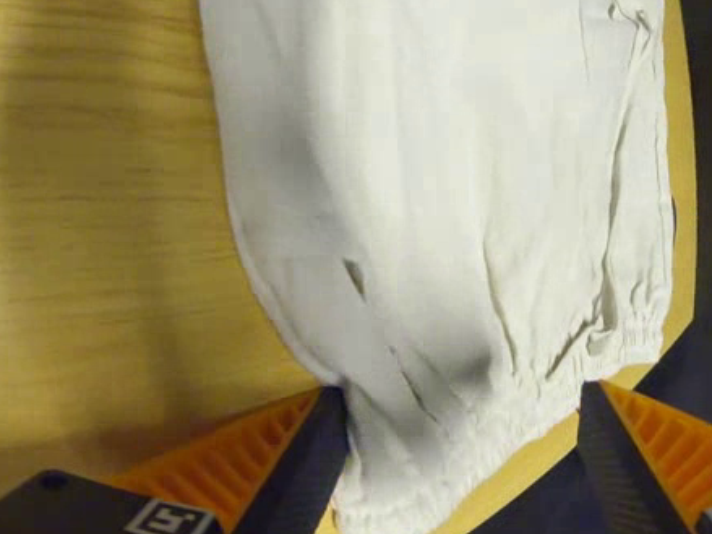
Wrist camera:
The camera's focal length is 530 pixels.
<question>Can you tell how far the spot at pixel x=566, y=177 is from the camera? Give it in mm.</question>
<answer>216 mm.</answer>
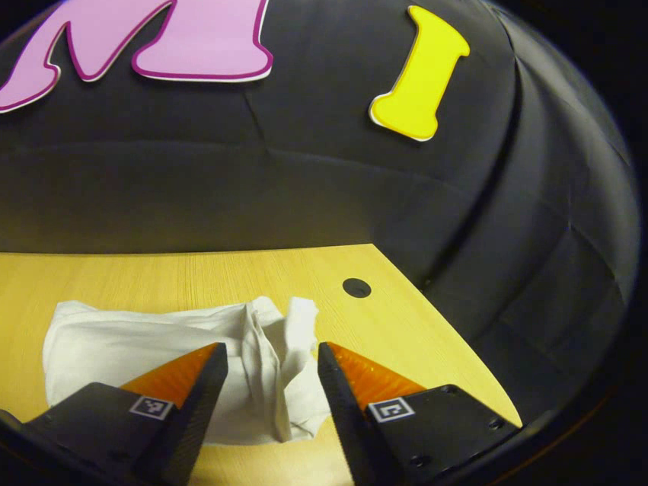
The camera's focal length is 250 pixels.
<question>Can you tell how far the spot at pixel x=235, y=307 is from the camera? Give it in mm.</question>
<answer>299 mm.</answer>
